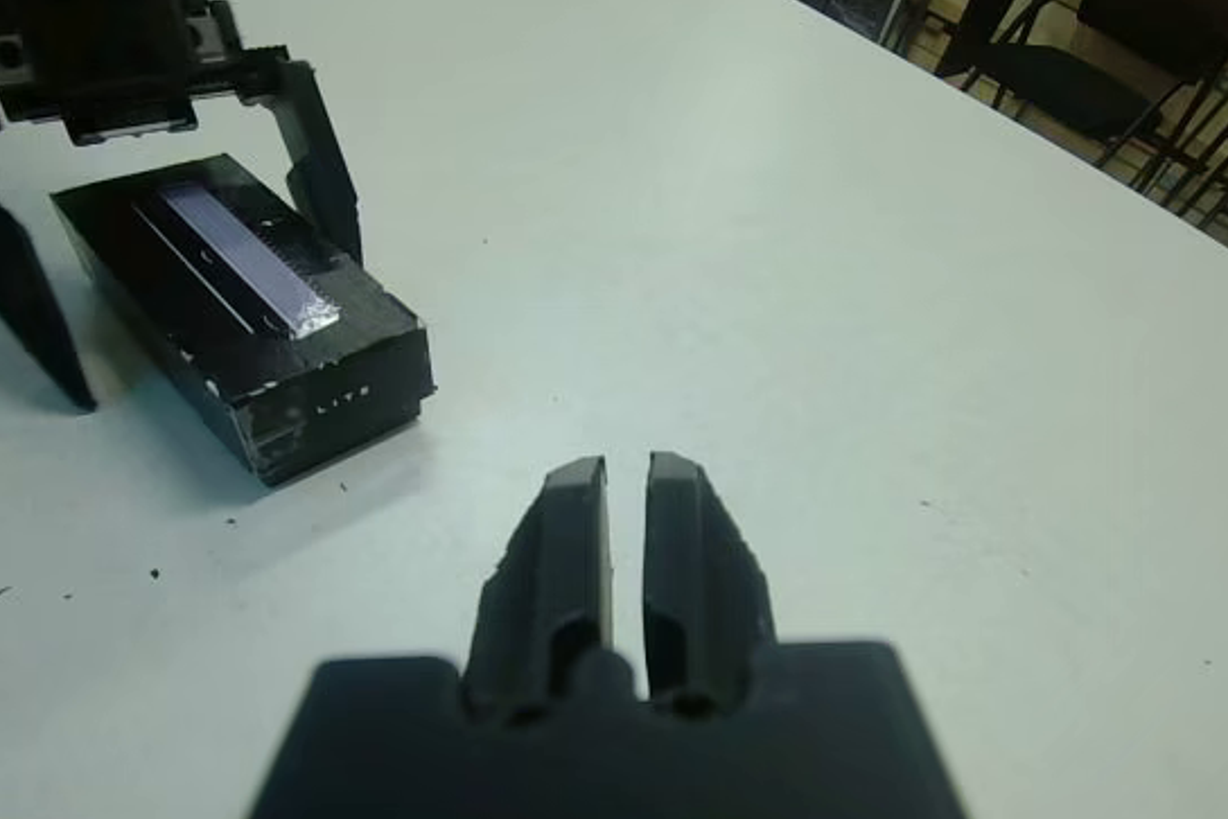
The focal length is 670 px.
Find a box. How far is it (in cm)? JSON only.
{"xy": [296, 357], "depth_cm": 17.1}
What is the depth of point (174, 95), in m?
0.19
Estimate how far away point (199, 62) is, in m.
0.19
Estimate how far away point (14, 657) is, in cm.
14.7
